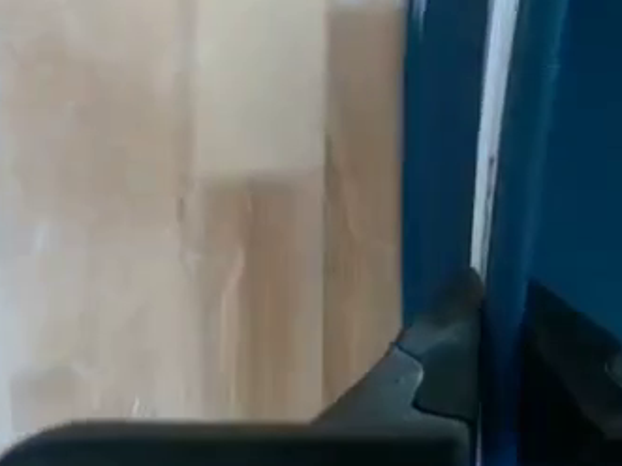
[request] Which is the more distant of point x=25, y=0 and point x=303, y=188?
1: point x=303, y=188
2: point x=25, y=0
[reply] 1
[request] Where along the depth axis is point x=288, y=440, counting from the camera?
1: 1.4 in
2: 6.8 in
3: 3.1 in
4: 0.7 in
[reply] 1
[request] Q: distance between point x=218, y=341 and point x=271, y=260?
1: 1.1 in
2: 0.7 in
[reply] 1
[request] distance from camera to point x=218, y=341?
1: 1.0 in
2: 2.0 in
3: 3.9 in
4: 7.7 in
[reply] 4
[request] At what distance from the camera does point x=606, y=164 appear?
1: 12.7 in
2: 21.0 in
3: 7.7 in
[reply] 3
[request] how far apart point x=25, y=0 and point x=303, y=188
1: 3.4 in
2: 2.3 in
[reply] 1
